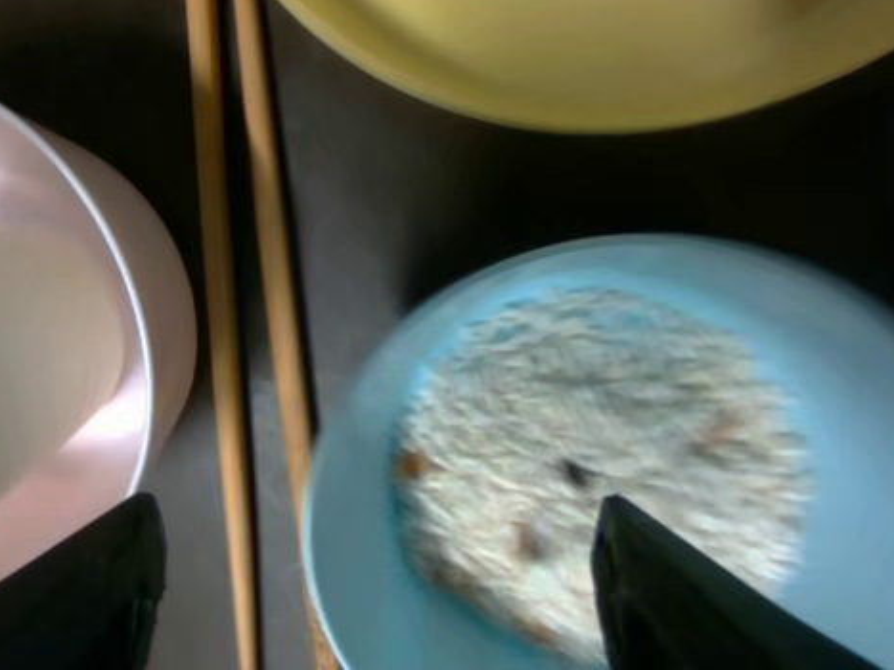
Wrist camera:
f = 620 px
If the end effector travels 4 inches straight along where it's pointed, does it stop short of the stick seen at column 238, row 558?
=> No.
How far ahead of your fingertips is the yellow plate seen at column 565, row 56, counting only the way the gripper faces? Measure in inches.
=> Roughly 3.1 inches.
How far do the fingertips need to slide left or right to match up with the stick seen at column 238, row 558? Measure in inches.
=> About 1.6 inches left, I think.
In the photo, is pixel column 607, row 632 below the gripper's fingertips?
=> Yes.
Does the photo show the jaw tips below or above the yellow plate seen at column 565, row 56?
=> The jaw tips appear below the yellow plate seen at column 565, row 56 in the photo.
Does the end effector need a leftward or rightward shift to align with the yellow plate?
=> Should be right.
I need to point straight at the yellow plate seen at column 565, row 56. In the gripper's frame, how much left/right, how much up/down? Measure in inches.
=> It's 1.7 inches right and 2.7 inches up.
